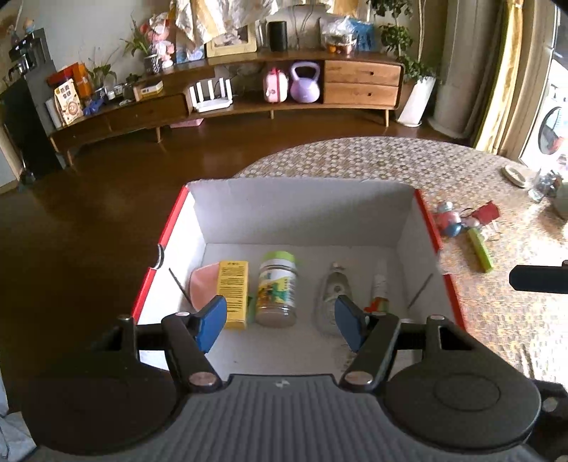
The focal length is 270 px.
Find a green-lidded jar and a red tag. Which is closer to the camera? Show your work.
Green-lidded jar: at (277, 288), depth ≈ 27.6 cm
Red tag: at (484, 211), depth ≈ 35.2 cm
Compare the depths: 27.6 < 35.2
Closer to the camera: green-lidded jar
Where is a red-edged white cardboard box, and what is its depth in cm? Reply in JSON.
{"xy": [301, 203], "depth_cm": 31.4}
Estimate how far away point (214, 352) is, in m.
0.272
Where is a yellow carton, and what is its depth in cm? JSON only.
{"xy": [232, 291], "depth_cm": 26.5}
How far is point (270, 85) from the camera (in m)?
1.392
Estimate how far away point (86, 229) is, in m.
1.144
